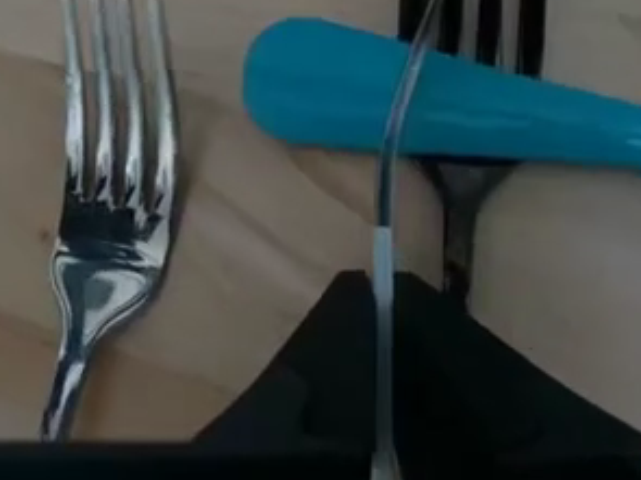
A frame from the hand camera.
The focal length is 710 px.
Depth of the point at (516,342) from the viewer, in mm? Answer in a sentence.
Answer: The distance from the camera to the point at (516,342) is 106 millimetres.
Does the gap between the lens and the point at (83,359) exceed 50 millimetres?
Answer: yes
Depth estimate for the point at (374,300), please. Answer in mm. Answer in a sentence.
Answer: Relative to the camera, the point at (374,300) sits at a depth of 95 millimetres.
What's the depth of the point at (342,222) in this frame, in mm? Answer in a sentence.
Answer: The point at (342,222) sits 112 millimetres from the camera.
